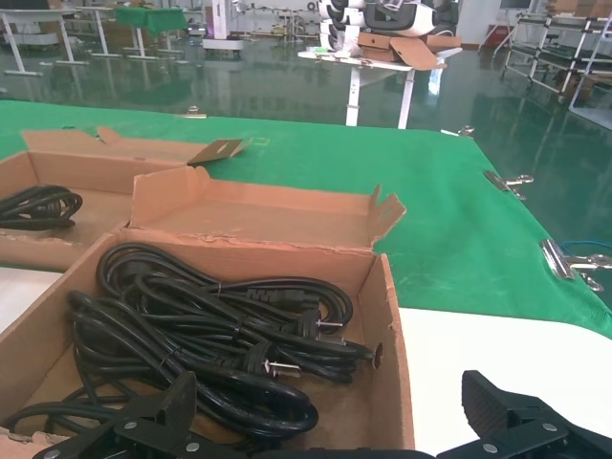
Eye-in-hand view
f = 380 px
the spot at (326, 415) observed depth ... 0.8 feet
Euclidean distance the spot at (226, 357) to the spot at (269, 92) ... 14.1 feet
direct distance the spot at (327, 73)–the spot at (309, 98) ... 3.2 feet
